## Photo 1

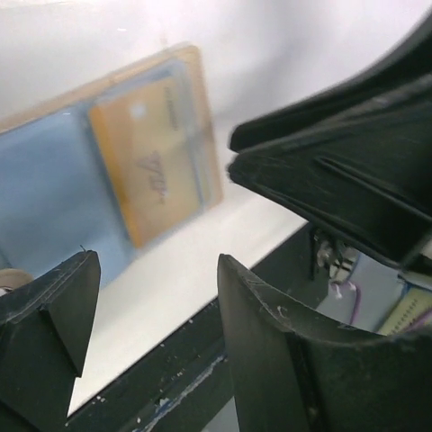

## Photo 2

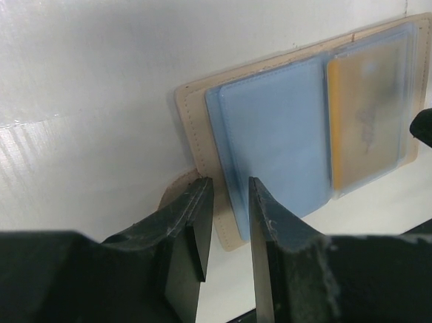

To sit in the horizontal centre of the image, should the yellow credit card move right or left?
left

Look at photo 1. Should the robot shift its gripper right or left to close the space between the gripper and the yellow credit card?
left

